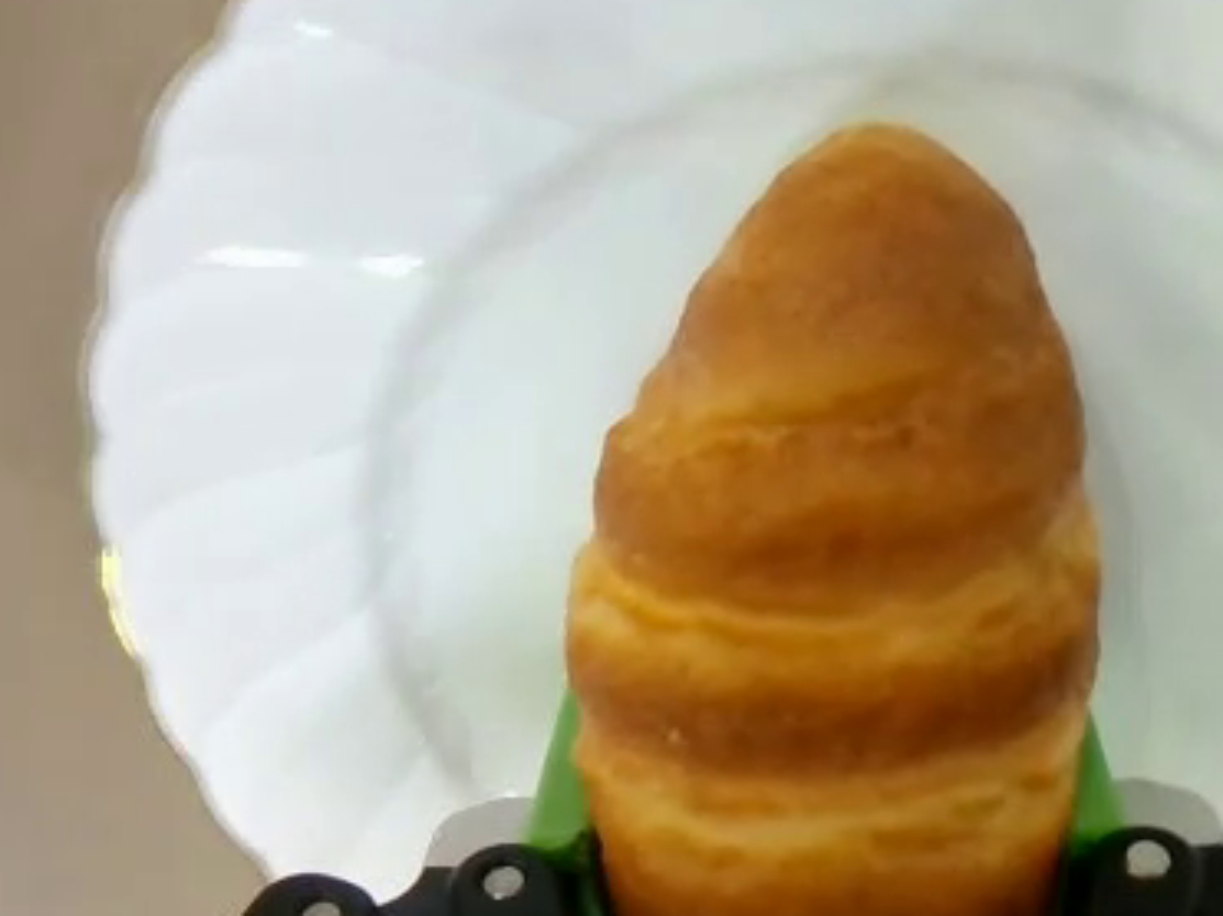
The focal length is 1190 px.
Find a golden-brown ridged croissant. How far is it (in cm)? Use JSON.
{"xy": [838, 571], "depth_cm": 10.3}
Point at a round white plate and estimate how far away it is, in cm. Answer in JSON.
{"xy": [344, 341], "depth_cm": 13.5}
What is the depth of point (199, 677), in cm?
15.6
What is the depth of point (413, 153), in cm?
12.4
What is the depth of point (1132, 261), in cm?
12.4
